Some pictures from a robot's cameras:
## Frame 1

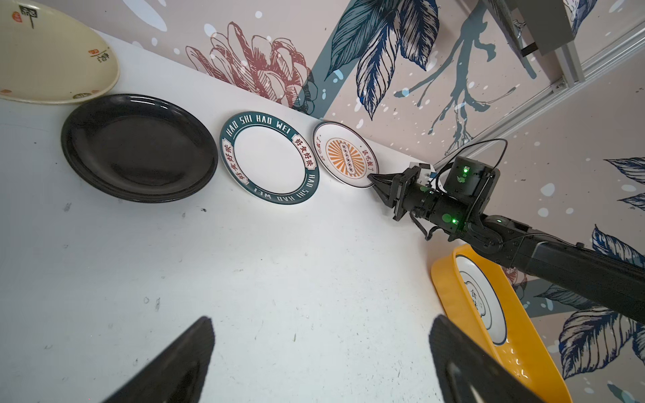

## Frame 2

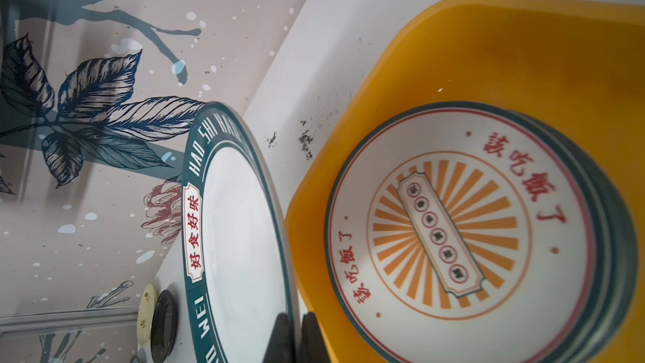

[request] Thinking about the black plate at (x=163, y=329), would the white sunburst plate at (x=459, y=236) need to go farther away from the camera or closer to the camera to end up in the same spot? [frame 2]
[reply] Farther.
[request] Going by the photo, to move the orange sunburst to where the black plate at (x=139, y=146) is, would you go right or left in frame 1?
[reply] Left.
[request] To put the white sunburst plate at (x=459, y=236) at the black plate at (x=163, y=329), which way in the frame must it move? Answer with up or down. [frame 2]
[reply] Down.
